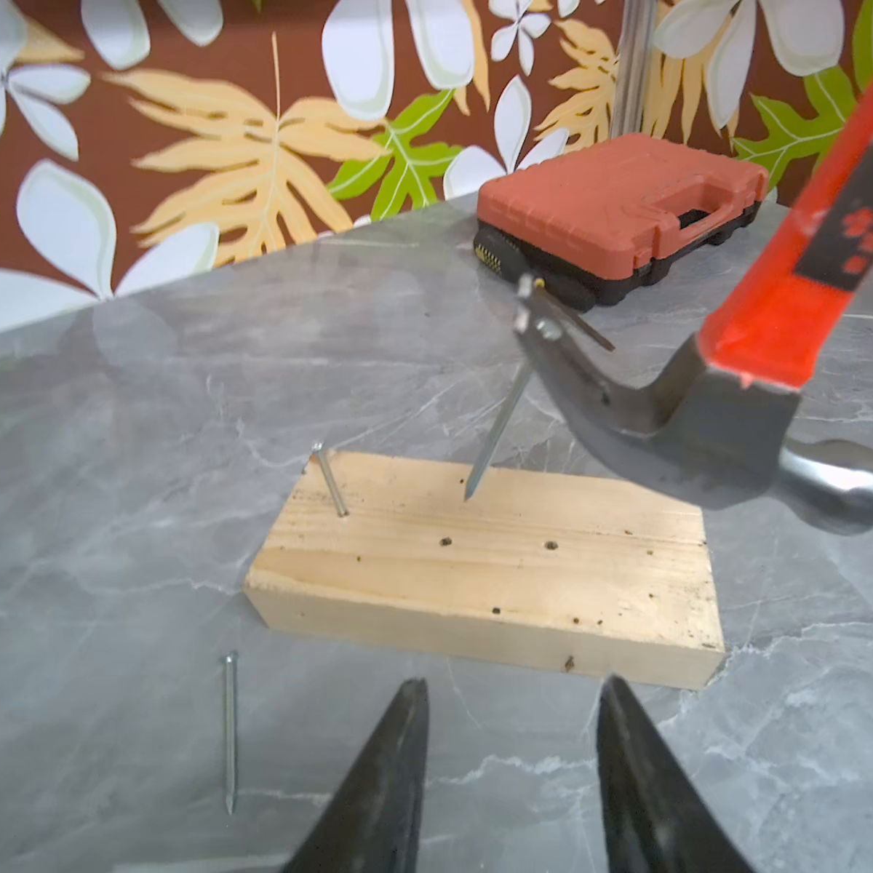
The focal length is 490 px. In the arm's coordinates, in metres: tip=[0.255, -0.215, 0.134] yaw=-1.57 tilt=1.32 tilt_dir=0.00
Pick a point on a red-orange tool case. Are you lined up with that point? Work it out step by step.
Red-orange tool case: at (602, 213)
Going straight down, the gripper lands at: (509, 858)
Gap right in the image ≈ 0.085 m
Gap up in the image ≈ 0.414 m
Image right, in the arm's axes = (cos(yaw), sin(yaw)) = (cos(-1.57), sin(-1.57)) = (0.001, -1.000)
Image up, in the arm's axes = (-sin(yaw), cos(yaw)) = (1.000, 0.001)
Move = gap right · image right + gap up · image up = 0.085 · (0.001, -1.000) + 0.414 · (1.000, 0.001) = (0.414, -0.085) m
Target = tip + move = (0.255, -0.215) + (0.414, -0.085) = (0.669, -0.300) m
Length of the move = √(0.414² + (-0.085)²) = 0.423 m
Lined up (within 0.02 m)? 0.423 ≥ 0.02, so no
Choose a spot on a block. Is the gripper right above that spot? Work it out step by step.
Block: at (559, 574)
Going straight down, the gripper lands at: (509, 858)
Gap right in the image ≈ 0.022 m
Gap up in the image ≈ 0.084 m
Image right, in the arm's axes = (cos(yaw), sin(yaw)) = (cos(-1.57), sin(-1.57)) = (0.001, -1.000)
Image up, in the arm's axes = (-sin(yaw), cos(yaw)) = (1.000, 0.001)
Move = gap right · image right + gap up · image up = 0.022 · (0.001, -1.000) + 0.084 · (1.000, 0.001) = (0.084, -0.022) m
Target = tip + move = (0.255, -0.215) + (0.084, -0.022) = (0.339, -0.237) m
Length of the move = √(0.084² + (-0.022)²) = 0.087 m
Lined up (within 0.02 m)? 0.087 ≥ 0.02, so no
